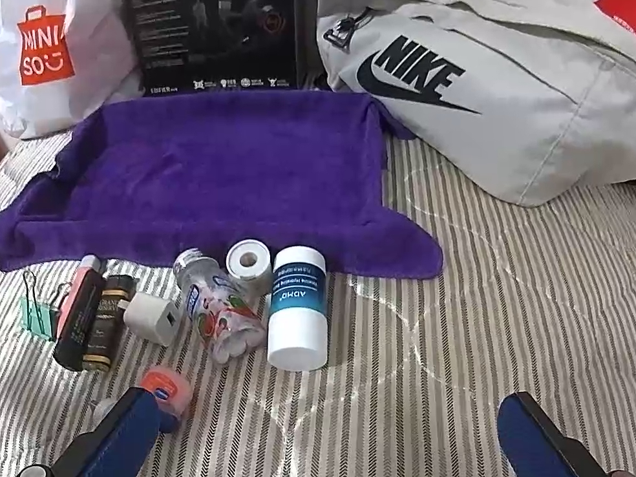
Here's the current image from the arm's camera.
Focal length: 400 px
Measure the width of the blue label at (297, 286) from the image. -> 3.3 centimetres
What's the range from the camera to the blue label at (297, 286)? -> 24.4 centimetres
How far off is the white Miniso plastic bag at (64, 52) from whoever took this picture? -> 33.1 centimetres
